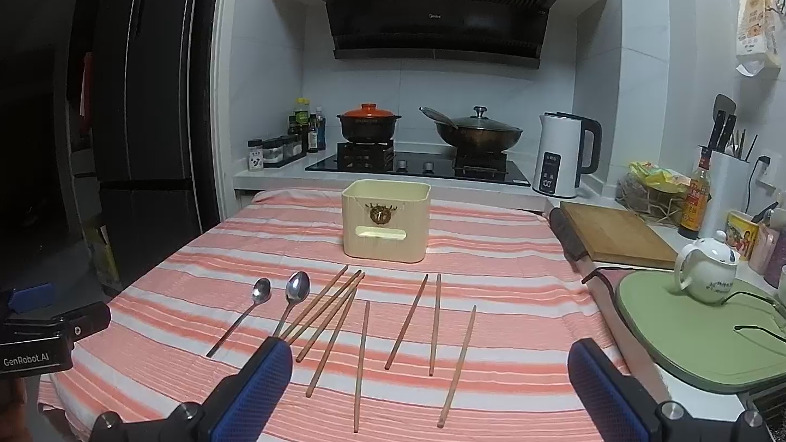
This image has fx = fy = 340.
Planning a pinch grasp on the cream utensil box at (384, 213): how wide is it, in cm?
It measures about 16.0 cm.

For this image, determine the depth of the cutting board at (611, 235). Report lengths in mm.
Approximately 610 mm.

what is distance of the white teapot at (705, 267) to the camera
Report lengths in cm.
The white teapot at (705, 267) sits about 36.7 cm away.

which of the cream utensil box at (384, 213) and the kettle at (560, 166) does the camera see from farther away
The kettle, it's more distant.

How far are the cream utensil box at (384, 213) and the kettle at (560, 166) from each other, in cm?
The distance is about 55.2 cm.

